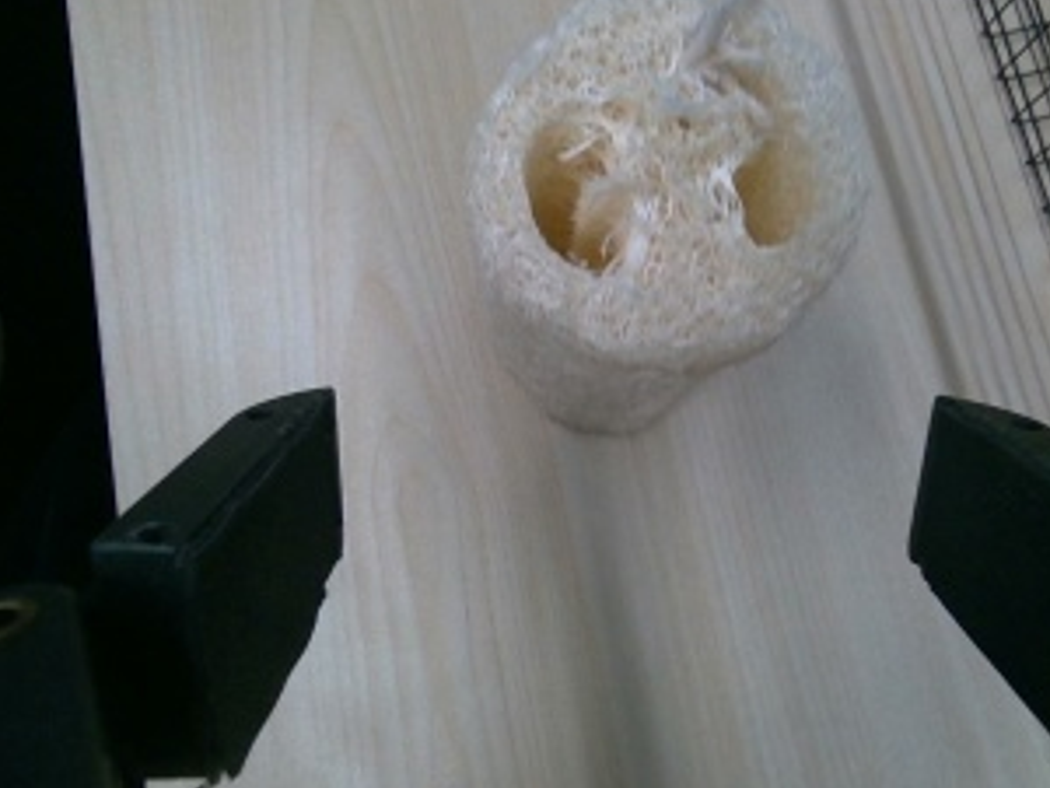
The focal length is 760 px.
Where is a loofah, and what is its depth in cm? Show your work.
Location: (670, 190)
Opposite edges: (495, 289), (835, 68)
Apparent size = √((835 − 495)² + (289 − 68)²) = 406 px
Actual size ≈ 6.1 cm
Distance from the camera = focal length × actual size ÷ apparent size = 760 × 6.1 ÷ 406 = 11.4 cm
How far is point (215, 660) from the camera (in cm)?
6.6
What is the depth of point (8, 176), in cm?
30.7
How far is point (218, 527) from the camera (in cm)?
6.7
